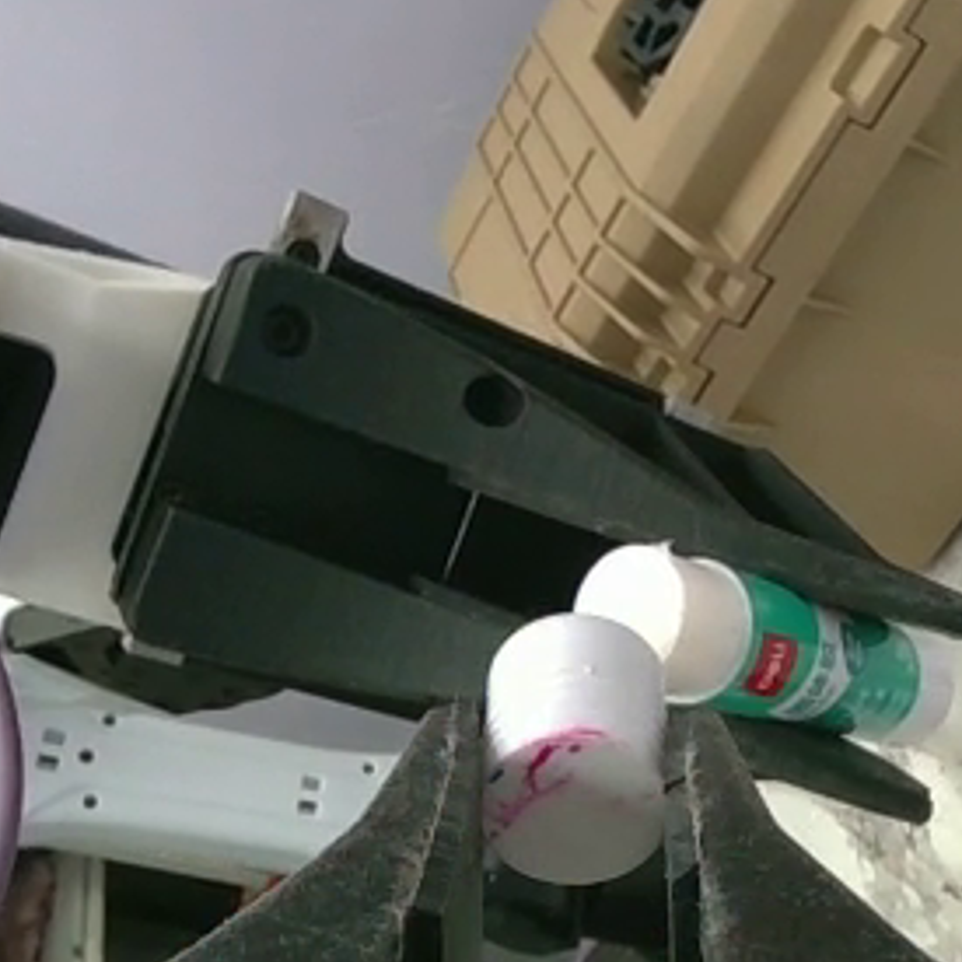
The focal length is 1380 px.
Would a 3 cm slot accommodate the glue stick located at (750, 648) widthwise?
Yes

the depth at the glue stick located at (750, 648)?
~7.0 in

